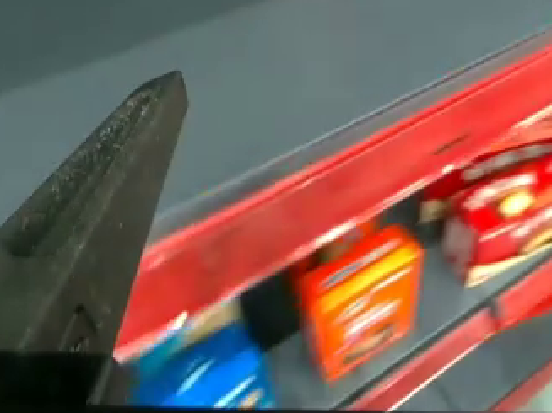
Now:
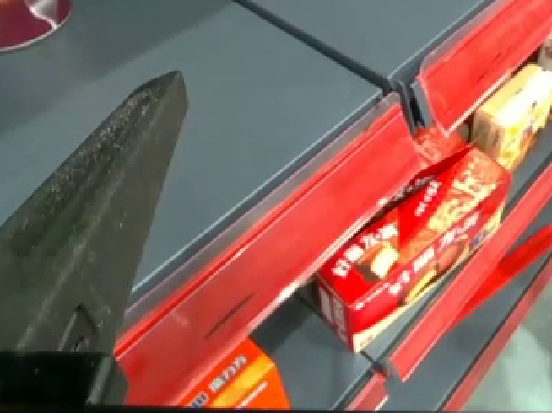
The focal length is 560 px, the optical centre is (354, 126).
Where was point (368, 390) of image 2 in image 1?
[476, 321]
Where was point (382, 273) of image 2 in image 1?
[511, 215]
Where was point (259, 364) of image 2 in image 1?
[407, 250]
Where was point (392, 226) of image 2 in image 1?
[527, 176]
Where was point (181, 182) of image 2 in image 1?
[423, 46]
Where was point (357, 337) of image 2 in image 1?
[474, 271]
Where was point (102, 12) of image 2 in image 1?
out of view
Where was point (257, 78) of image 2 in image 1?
out of view
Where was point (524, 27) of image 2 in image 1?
out of view
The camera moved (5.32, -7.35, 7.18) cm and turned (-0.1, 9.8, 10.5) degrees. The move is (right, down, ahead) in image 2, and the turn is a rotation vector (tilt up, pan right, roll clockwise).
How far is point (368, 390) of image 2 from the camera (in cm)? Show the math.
Match in image 1: (476, 321)
Lens distortion: small
Corrected for the turn = (476, 321) rotated by (0.1, -9.8, -10.5) degrees = (411, 298)
Disparity in y = 298 - 390 = -92 px
Pixels from centre = 298 - 126 = 172 px
Depth = (focal length × move down - pixels from centre × move ahead) / disparity = (560 × (-7.35) - 172 × 7.18) / (-92) = (-4116 - 1234.96) / (-92) = -5350.96 / (-92) = 58.2 cm
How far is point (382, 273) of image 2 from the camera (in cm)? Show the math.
Match in image 1: (511, 215)
Lens distortion: small
Corrected for the turn = (511, 215) rotated by (0.1, -9.8, -10.5) degrees = (425, 190)
Disparity in y = 190 - 273 = -83 px
Pixels from centre = 190 - 126 = 64 px
Depth = (focal length × move down - pixels from centre × move ahead) / disparity = (560 × (-7.35) - 64 × 7.18) / (-83) = (-4116 - 459.52) / (-83) = -4575.52 / (-83) = 55.1 cm
